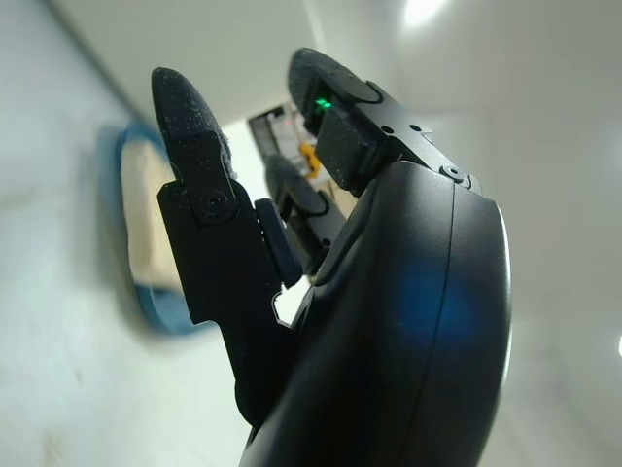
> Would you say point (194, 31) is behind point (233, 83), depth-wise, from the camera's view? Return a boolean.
False
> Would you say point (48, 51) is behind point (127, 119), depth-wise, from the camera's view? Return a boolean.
False
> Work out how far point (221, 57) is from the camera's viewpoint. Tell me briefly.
About 0.235 m from the camera.
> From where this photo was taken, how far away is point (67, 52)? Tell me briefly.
Looks like 0.215 m.
